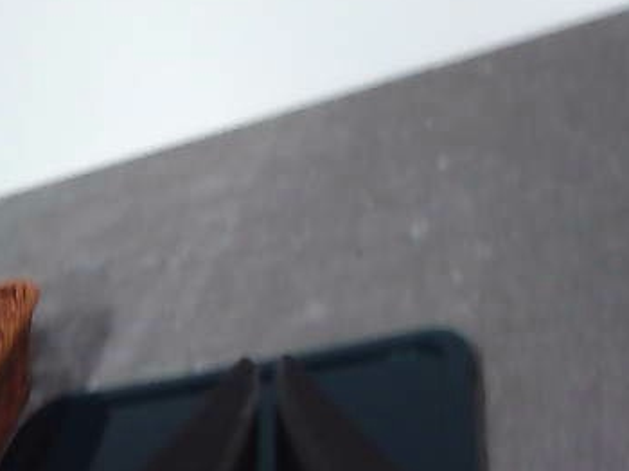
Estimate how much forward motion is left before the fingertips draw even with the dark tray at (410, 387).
~222mm
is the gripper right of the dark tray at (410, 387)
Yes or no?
No
